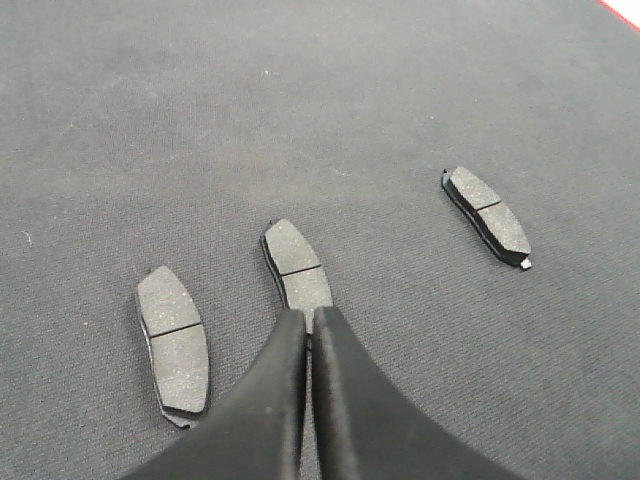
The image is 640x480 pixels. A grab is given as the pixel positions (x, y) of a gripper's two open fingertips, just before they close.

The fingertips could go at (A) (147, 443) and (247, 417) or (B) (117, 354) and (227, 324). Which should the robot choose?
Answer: B

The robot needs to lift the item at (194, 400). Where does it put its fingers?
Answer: [[129, 355], [219, 329]]

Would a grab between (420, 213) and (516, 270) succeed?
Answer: No

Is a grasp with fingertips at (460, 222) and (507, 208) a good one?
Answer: Yes

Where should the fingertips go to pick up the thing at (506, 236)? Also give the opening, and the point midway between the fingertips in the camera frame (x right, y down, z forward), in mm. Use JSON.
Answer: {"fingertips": [[450, 216], [503, 198]], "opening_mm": 65, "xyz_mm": [151, -11, 446]}

